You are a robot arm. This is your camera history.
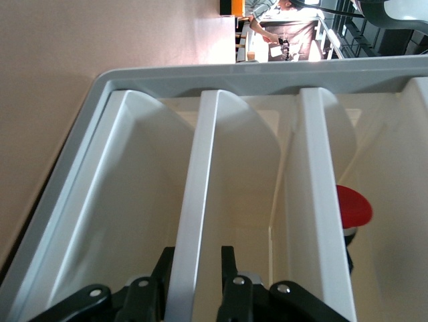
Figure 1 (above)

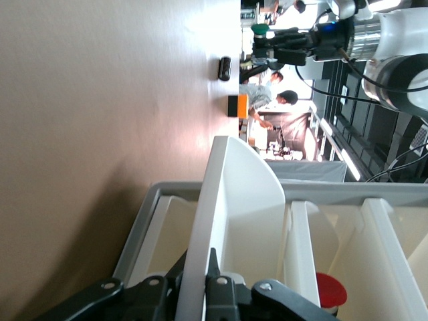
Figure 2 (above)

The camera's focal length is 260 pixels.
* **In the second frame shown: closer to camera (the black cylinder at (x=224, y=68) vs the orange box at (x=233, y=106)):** the black cylinder
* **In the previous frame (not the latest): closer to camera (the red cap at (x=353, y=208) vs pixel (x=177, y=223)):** the red cap at (x=353, y=208)
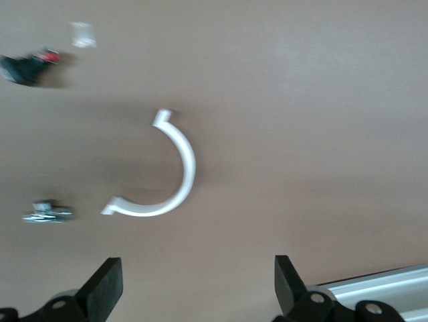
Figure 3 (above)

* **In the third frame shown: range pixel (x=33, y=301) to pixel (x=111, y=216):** 25 cm
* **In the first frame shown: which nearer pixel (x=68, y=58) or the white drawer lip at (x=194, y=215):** the white drawer lip at (x=194, y=215)
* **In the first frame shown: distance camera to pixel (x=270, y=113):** 20 cm
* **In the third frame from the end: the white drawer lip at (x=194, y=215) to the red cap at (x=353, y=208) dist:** 9 cm
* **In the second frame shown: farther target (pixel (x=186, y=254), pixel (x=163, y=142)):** pixel (x=163, y=142)
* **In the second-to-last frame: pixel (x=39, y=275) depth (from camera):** 14 cm
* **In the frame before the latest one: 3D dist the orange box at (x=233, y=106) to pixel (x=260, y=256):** 67 cm
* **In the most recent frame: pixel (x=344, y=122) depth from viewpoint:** 39 cm
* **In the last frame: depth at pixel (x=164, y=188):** 42 cm
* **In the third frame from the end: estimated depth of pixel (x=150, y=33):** 29 cm
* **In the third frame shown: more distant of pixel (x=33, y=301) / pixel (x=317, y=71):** pixel (x=33, y=301)
